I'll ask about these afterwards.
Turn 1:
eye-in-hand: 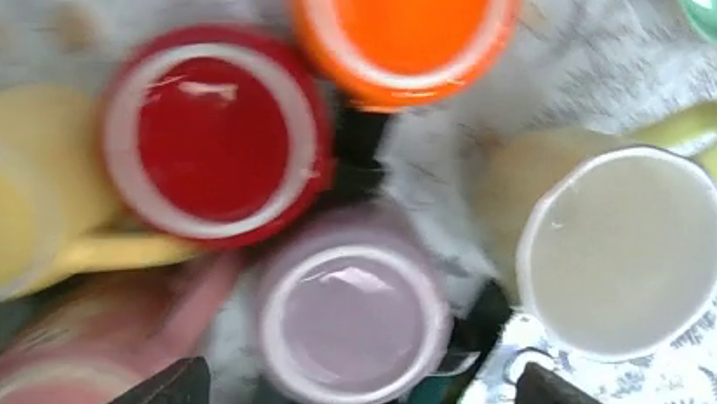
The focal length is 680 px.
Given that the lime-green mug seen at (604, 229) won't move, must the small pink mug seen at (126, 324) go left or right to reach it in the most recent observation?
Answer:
Right
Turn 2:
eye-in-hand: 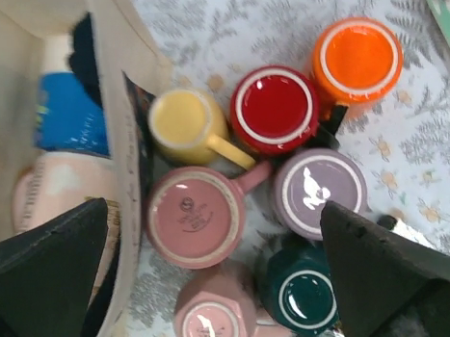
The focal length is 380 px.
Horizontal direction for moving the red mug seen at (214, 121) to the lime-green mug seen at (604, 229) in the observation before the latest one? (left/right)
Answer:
Right
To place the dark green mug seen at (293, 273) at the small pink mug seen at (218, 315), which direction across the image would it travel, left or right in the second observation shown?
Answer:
Left
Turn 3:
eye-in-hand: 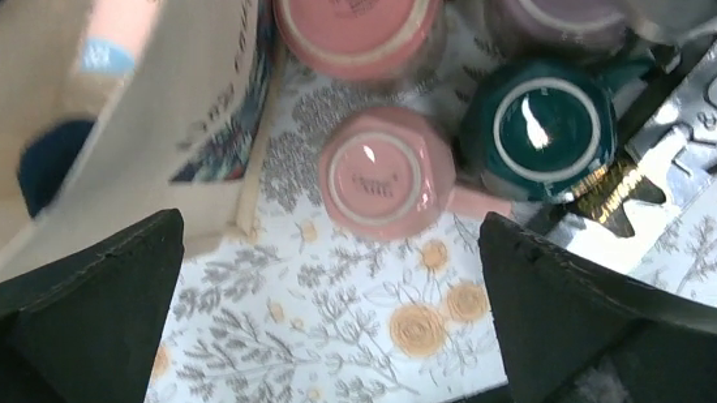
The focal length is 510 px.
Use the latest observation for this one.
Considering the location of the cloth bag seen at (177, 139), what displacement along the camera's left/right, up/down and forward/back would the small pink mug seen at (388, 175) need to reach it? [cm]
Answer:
8.8 cm to the left, then 1.7 cm up, then 5.9 cm back
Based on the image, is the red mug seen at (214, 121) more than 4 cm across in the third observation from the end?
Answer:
Yes
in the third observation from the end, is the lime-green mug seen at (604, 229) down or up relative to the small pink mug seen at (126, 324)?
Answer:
Up
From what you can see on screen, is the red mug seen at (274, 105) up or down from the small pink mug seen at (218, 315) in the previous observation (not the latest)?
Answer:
Up
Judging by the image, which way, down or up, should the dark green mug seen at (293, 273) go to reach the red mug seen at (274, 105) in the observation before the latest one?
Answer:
Up
